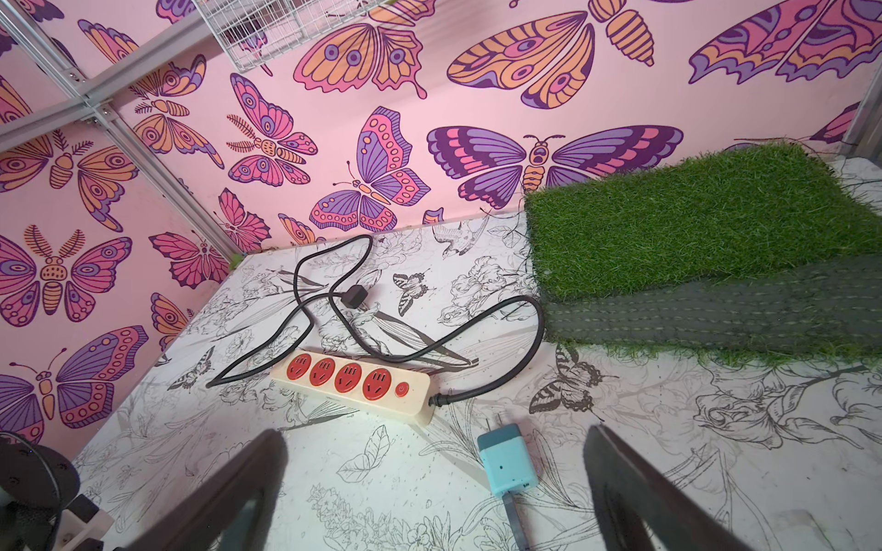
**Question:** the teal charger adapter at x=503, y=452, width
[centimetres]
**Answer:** about 4.1 centimetres

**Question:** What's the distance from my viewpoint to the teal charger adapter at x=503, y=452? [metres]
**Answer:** about 0.275 metres

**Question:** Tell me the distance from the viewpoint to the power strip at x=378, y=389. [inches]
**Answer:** about 14.1 inches

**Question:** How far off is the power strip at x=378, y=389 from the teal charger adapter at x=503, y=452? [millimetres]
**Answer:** about 153 millimetres

